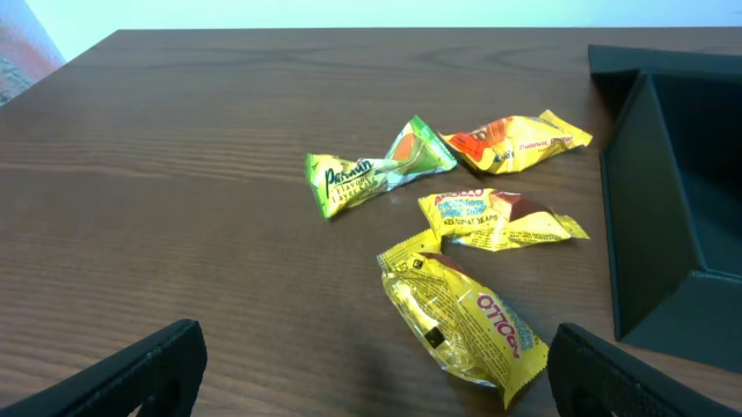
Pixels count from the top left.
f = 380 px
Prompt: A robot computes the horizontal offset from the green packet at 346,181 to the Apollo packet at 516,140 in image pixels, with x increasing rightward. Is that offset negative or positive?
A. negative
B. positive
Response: B. positive

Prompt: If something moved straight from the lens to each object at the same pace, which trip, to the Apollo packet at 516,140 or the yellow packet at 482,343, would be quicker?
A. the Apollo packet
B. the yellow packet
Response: B. the yellow packet

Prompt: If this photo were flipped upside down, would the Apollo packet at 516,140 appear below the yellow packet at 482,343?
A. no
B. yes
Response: B. yes

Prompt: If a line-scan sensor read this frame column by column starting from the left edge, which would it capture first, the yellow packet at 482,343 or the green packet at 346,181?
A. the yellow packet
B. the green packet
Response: B. the green packet

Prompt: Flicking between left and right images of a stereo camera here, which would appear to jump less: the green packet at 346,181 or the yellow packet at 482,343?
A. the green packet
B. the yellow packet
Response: A. the green packet

